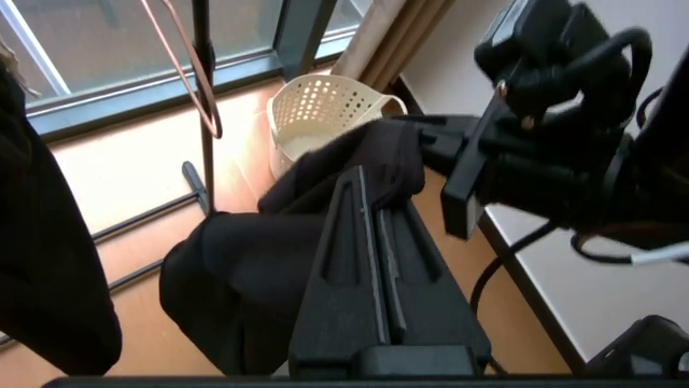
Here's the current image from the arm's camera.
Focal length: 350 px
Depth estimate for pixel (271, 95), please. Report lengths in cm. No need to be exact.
It's roughly 146 centimeters from the lens.
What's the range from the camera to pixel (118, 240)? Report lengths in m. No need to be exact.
Roughly 1.09 meters.
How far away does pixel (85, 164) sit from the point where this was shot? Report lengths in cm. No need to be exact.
I'd estimate 113 centimeters.
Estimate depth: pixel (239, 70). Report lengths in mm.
Close to 1382 millimeters.
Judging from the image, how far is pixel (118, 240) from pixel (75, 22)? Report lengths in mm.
Around 627 millimeters.
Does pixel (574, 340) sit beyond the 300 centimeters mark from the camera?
No.
